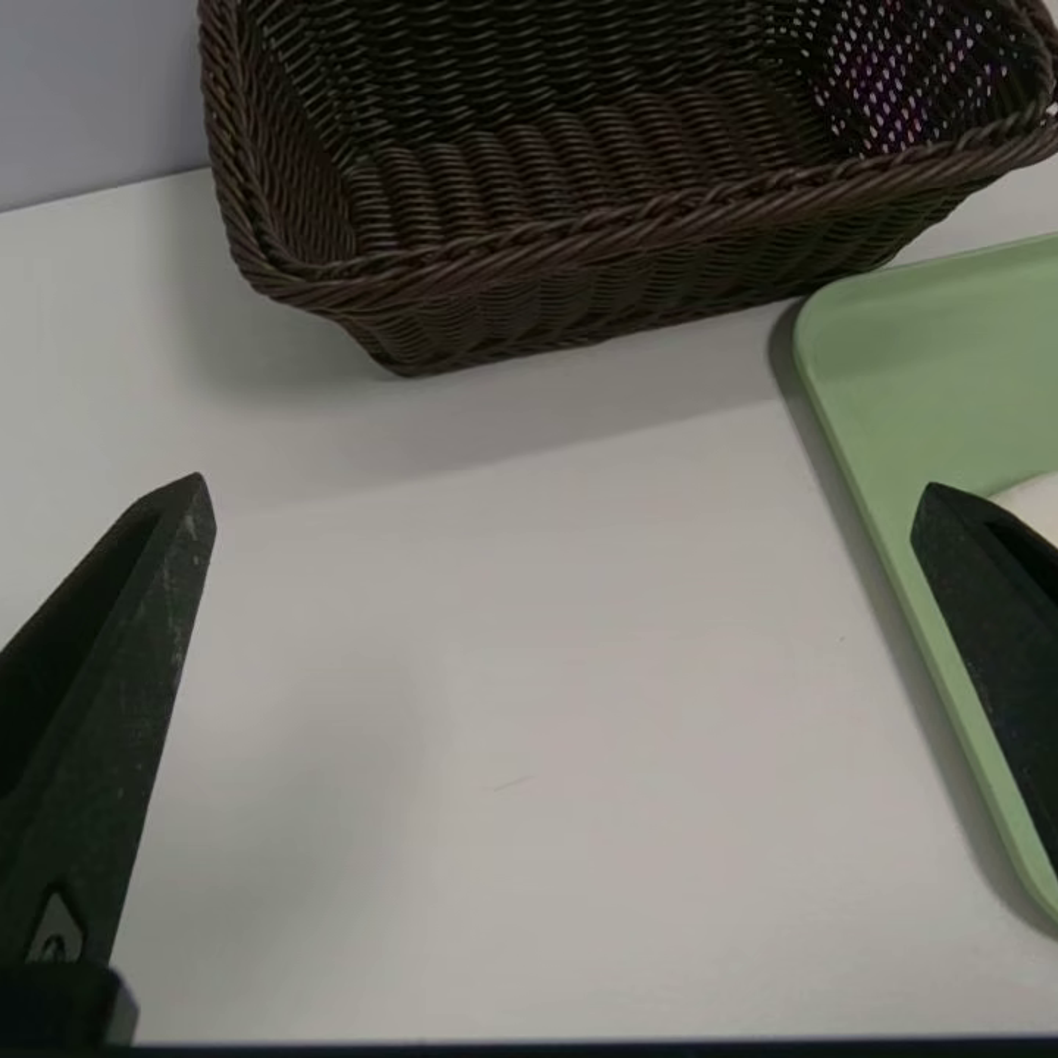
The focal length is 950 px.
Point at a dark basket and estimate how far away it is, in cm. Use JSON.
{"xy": [529, 174], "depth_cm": 44.6}
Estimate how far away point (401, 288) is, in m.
0.311
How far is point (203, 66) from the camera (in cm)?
35.5
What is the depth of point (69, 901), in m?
0.078
